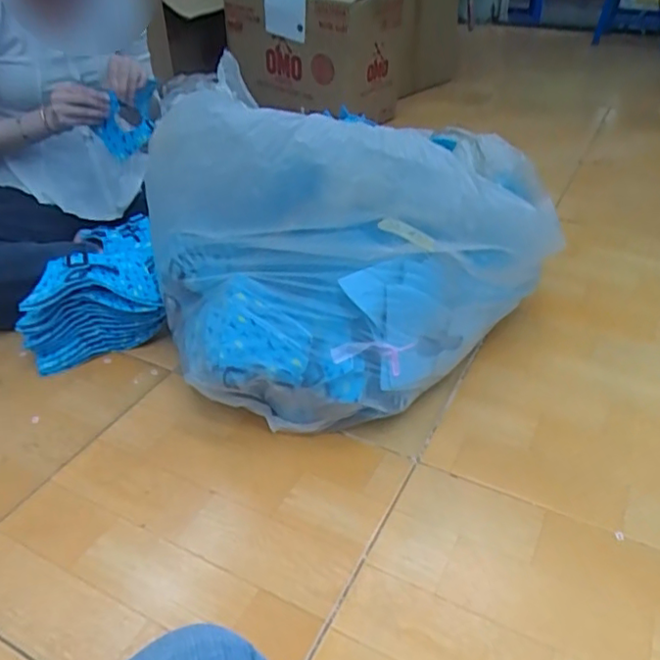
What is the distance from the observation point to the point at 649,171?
5.064 feet

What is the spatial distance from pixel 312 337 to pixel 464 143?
1.307ft

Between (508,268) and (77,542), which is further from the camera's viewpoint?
(508,268)

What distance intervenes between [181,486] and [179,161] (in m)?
0.401

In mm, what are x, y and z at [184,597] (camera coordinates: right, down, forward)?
(-150, 277, 619)

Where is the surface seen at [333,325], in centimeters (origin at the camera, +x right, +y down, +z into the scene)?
(0.4, -0.5, 71.8)

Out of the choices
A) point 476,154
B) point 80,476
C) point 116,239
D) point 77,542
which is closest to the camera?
point 77,542

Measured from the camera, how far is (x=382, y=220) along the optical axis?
700 mm

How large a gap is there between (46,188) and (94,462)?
0.657 metres

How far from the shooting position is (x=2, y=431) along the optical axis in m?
0.822

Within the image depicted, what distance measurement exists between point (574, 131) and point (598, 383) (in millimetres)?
1192

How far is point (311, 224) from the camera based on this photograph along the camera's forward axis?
2.361ft

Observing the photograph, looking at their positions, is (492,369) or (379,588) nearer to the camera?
(379,588)

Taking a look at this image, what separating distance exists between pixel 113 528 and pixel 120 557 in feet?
0.133

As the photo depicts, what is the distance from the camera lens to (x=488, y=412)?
823 mm

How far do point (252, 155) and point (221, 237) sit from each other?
0.120 meters

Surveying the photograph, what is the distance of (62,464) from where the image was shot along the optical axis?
77.0 cm

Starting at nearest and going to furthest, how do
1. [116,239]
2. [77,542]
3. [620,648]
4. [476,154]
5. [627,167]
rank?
[620,648]
[77,542]
[476,154]
[116,239]
[627,167]

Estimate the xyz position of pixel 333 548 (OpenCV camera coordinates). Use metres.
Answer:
(0.004, 0.241, 0.660)

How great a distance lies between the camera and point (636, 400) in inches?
33.08

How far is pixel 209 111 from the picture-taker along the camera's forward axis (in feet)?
2.224

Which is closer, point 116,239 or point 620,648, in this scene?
point 620,648

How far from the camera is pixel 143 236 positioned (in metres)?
1.108
